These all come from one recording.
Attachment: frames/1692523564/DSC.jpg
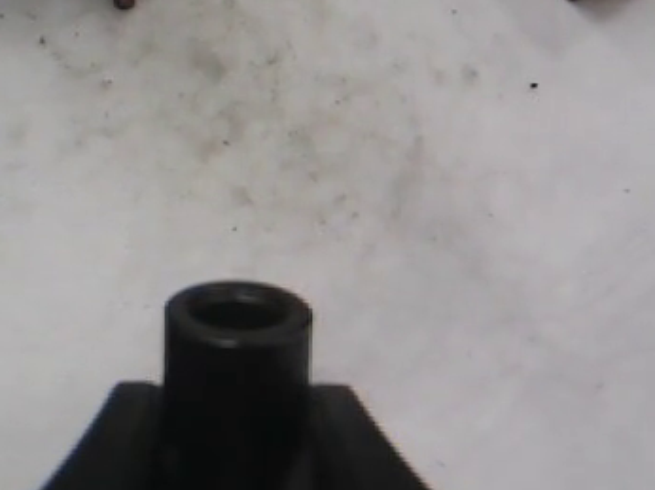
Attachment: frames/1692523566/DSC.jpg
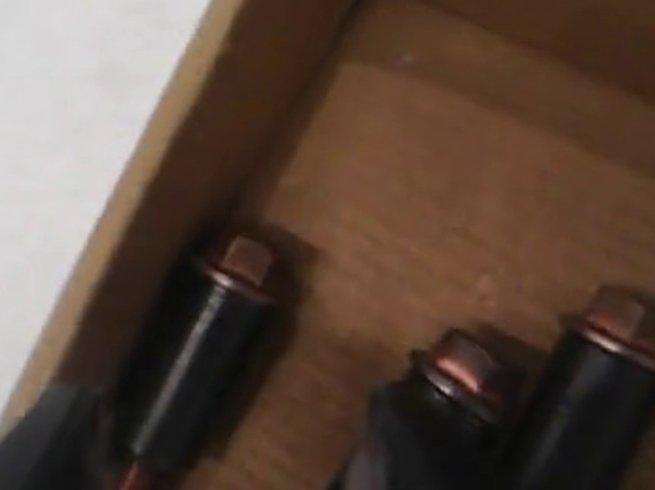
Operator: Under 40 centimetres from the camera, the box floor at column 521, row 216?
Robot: Yes
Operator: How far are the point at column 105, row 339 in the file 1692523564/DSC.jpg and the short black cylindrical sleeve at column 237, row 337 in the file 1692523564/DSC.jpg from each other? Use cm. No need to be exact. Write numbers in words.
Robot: Thirty centimetres
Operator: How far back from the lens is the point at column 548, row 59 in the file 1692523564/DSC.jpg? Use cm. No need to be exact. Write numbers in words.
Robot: Forty-five centimetres
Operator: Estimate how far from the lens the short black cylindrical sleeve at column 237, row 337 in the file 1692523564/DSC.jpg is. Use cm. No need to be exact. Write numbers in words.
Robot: Eleven centimetres
